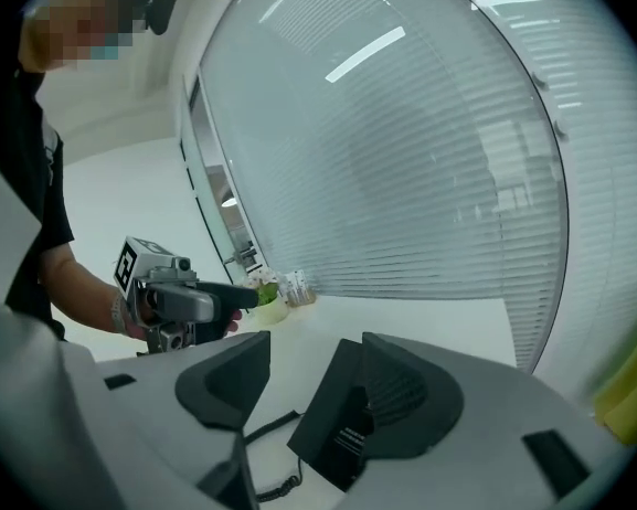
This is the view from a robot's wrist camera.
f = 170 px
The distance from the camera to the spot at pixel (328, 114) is 14.9 inches.
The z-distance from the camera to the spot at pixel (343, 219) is 19.9 inches.
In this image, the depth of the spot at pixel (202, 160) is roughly 28.9 inches.
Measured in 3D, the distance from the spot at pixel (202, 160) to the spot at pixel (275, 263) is 28.3 inches.
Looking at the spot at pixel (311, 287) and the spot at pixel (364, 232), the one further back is the spot at pixel (311, 287).
